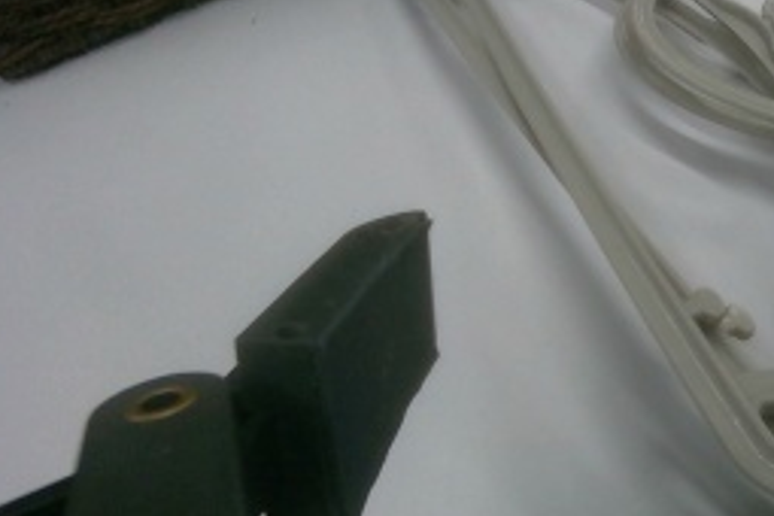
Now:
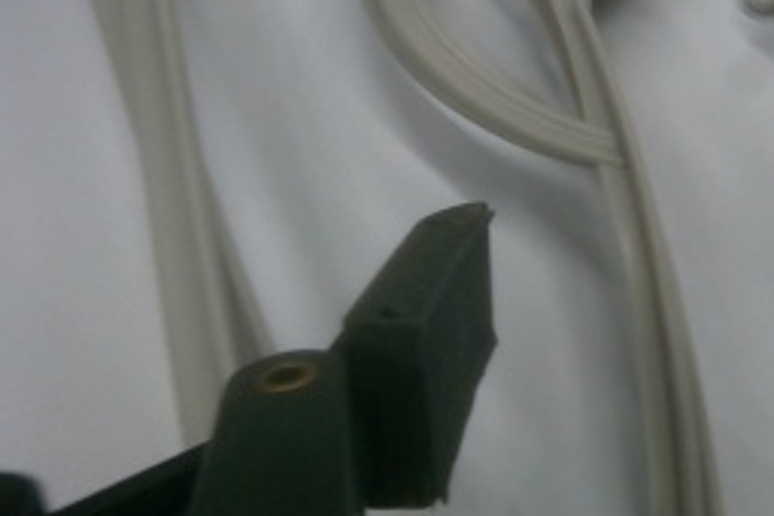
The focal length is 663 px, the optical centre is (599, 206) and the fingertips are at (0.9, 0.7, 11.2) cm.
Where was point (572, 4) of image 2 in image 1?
[769, 50]
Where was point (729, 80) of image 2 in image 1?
out of view
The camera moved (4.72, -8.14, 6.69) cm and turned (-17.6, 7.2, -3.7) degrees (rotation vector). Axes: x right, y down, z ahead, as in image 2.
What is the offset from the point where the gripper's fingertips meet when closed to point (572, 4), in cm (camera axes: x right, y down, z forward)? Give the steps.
Same point in image 1: (769, 50)
Lens distortion: small
Without the rotation = (769, 50) rotated by (17.6, -7.2, 3.7) degrees = (715, -171)
Parallax in y = -171 - 4 = -175 px
Pixels from centre = -171 - 206 = -377 px
Depth = (focal length * move down - pixels from centre * move ahead) / parallax = (663 * (-8.14) - (-377) * 6.69) / (-175) = (-5396.82 - (-2522.13)) / (-175) = -2874.69 / (-175) = 16.4 cm
Right of the camera = (x - centre x) * depth / focal length = (572 - 599) * 16.4 / 663 = -0.7 cm
Down from the camera = (y - centre y) * depth / focal length = (4 - 206) * 16.4 / 663 = -5.0 cm
From the fingertips = (right, down, depth) - fingertips = (-0.7, -5.0, 16.4) - (0.9, 0.7, 11.2) = (-1.6, -5.7, 5.2) cm
Between the fingers? no
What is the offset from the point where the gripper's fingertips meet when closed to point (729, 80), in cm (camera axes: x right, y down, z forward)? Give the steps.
Same point in image 1: out of view, so can't triangulate
Depth by eye ≈ 19.3 cm
Right of the camera = (x - centre x) * depth / focal length = (729 - 599) * 19.3 / 663 = 3.8 cm
Down from the camera = (y - centre y) * depth / focal length = (80 - 206) * 19.3 / 663 = -3.7 cm
From the fingertips = (right, down, depth) - fingertips = (3.8, -3.7, 19.3) - (0.9, 0.7, 11.2) = (2.9, -4.4, 8.1) cm
Between the fingers? no
